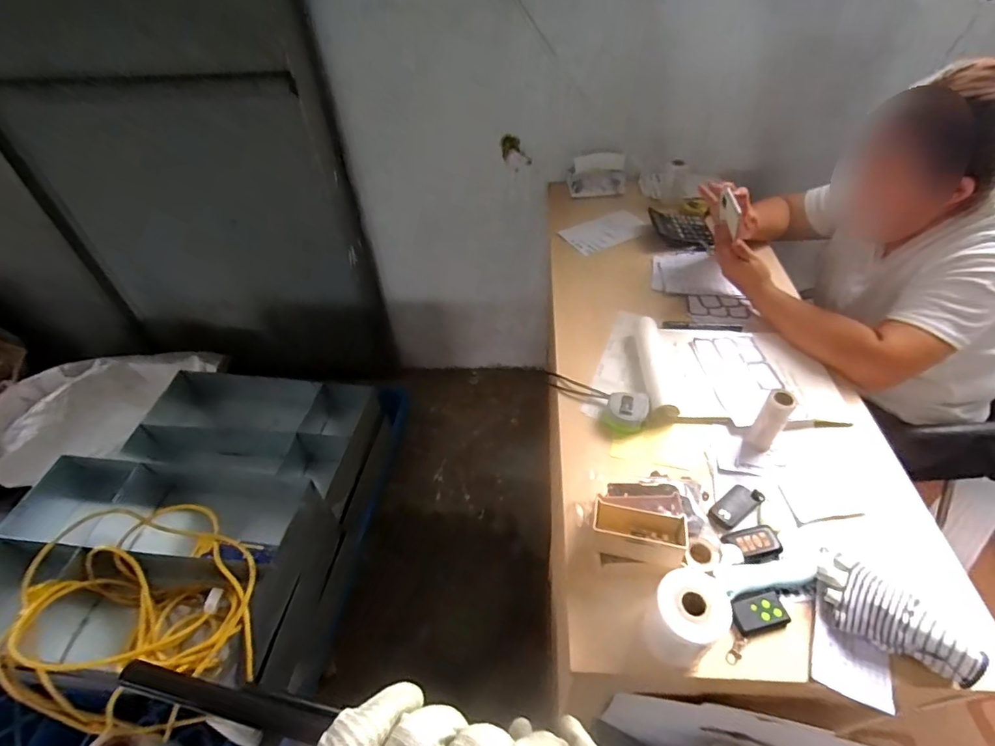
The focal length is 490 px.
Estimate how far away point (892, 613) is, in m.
0.52
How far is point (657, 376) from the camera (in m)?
0.81
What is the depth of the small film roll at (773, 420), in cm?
71.1
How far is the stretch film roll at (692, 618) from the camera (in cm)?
53.4
